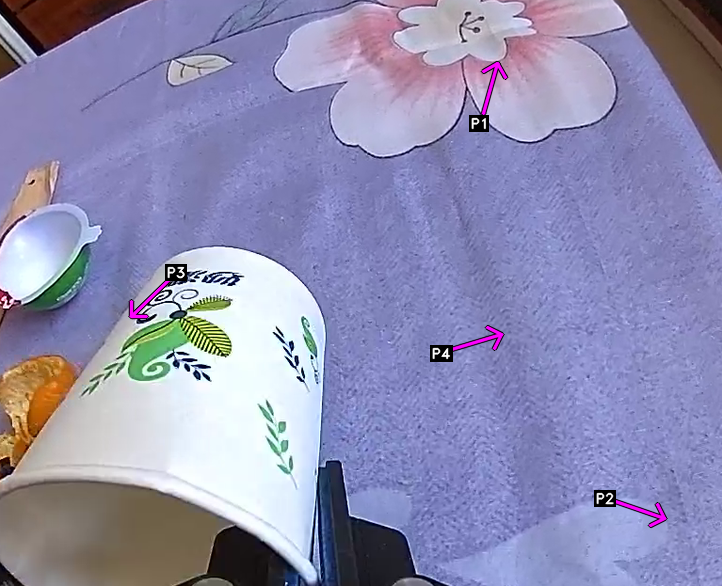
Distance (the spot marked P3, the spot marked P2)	14.6 cm
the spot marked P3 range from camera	12.5 cm
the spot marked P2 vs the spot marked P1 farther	the spot marked P1
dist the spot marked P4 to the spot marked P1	12.4 cm
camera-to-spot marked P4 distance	17.1 cm
